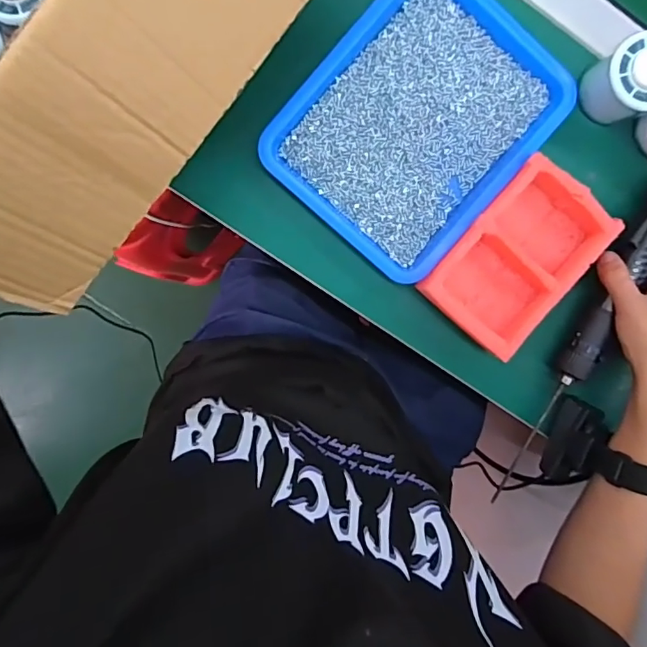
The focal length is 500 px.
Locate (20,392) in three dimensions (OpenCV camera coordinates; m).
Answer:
(-0.717, 0.161, 1.246)

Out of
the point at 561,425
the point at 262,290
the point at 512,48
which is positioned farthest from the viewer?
the point at 262,290

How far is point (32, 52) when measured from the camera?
0.246 m

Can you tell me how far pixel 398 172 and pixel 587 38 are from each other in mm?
212

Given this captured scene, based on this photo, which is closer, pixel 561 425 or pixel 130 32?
pixel 130 32

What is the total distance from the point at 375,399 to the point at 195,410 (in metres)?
0.208

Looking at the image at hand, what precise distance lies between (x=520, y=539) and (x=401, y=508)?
383mm

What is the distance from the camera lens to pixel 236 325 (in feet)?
1.838

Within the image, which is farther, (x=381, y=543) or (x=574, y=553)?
(x=574, y=553)

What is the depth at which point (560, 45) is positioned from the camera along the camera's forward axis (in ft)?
1.314

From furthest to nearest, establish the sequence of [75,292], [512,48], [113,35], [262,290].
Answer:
[262,290] → [512,48] → [75,292] → [113,35]

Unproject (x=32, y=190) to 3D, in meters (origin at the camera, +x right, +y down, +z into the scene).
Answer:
(-0.163, -0.075, 0.288)

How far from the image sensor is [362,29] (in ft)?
1.286

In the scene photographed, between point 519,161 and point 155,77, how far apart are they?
277mm

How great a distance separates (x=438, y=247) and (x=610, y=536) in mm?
269

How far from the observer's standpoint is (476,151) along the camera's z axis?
41.5 centimetres

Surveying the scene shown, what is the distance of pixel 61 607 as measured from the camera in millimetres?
176

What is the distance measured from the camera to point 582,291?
16.43 inches

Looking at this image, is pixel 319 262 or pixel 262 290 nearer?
pixel 319 262

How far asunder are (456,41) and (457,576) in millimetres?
407

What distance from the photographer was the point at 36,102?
26.1 centimetres

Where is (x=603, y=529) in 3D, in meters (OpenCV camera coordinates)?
(0.226, 0.165, 0.404)

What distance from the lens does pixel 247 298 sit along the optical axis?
1.844 feet
